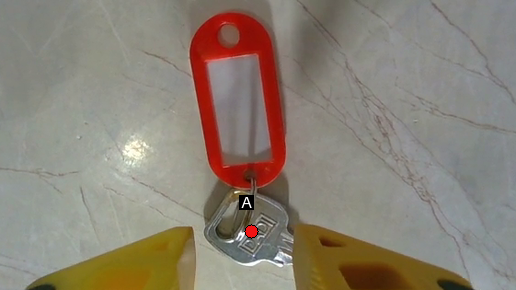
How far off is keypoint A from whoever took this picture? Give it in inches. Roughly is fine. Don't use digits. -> Four inches
